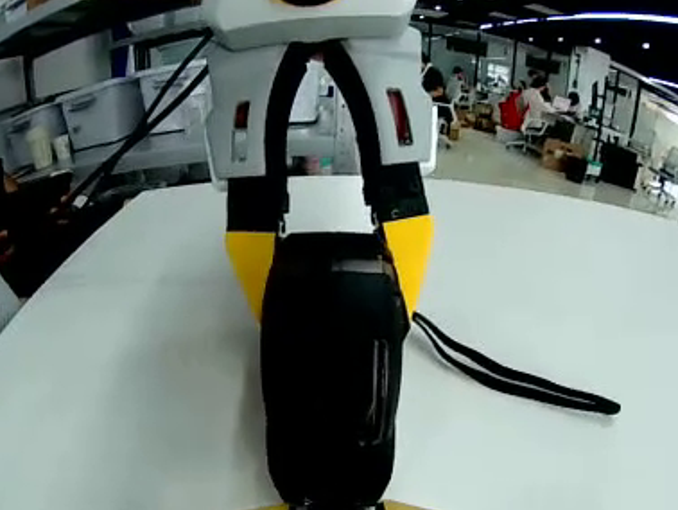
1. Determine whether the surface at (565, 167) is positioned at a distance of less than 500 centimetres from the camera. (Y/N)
Y
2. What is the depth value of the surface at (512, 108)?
Around 455.4 centimetres
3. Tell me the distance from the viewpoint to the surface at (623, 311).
Around 24.0 centimetres
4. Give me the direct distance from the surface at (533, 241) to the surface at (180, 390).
Around 33.2 centimetres
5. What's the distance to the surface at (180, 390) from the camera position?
Around 17.1 centimetres
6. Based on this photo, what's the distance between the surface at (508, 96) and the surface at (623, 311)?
Around 539.8 centimetres
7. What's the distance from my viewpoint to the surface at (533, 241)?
Around 34.1 centimetres
